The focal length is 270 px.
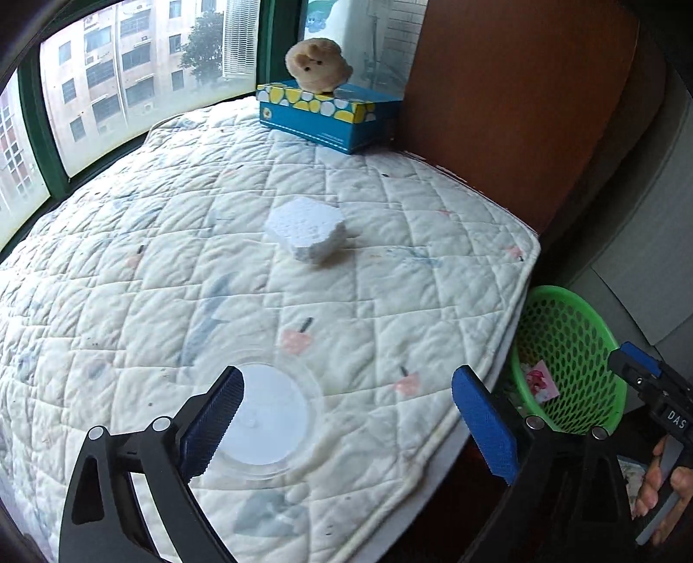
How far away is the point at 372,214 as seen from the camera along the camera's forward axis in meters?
0.293

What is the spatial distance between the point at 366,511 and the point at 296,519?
0.047m

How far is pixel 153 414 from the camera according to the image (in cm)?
14.9

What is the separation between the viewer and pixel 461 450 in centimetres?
16.9

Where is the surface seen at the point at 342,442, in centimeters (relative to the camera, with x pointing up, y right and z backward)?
(-9.9, -0.2, -15.9)

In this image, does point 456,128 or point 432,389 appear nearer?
point 432,389

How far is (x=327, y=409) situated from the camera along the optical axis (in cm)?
17.3

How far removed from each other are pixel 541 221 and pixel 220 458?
48.7 centimetres

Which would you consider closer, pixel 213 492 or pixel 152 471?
pixel 152 471

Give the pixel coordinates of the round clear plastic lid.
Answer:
(263, 418)

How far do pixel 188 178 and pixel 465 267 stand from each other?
1.266 ft

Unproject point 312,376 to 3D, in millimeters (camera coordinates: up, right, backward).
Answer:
(-59, -24, -187)

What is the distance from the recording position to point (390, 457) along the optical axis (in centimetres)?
15.4

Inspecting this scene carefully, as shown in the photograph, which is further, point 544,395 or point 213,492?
point 544,395

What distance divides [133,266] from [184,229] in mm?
74

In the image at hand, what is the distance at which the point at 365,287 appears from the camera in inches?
9.30

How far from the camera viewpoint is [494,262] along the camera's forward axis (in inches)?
10.81

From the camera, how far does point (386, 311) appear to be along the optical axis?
22.4 centimetres
